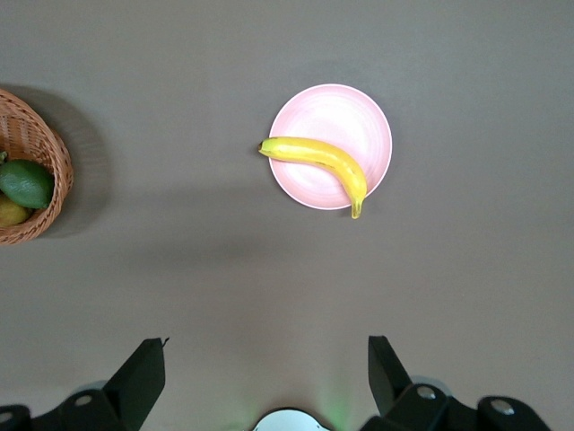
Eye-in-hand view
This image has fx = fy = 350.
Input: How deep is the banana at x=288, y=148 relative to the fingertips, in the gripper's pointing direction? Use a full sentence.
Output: Ignoring sideways offset, the banana at x=288, y=148 is ahead of the fingertips along the tool axis by 379mm.
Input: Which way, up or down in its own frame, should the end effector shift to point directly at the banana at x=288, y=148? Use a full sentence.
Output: In the gripper frame, pointing straight at the banana at x=288, y=148 requires the gripper to move up.
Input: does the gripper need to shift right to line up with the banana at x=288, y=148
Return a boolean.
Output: True
